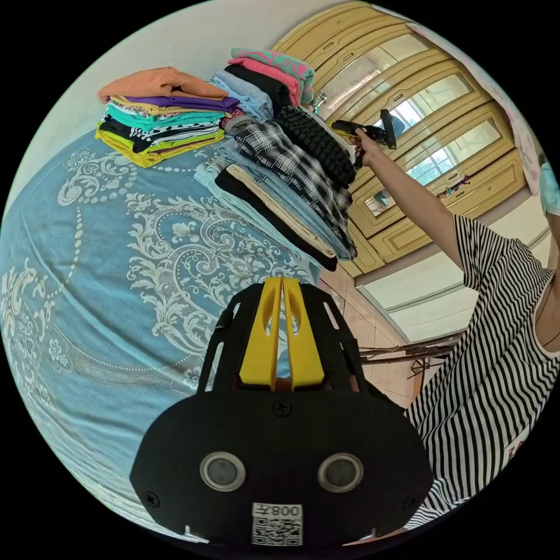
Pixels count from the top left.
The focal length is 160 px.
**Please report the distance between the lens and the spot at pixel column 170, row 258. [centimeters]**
25.7

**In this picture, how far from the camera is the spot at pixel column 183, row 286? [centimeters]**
25.7

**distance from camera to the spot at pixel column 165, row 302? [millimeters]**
232

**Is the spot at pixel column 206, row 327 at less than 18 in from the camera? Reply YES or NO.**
YES

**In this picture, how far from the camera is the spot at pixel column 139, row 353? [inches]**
7.1

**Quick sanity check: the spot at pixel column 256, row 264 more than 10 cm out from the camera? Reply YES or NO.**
YES

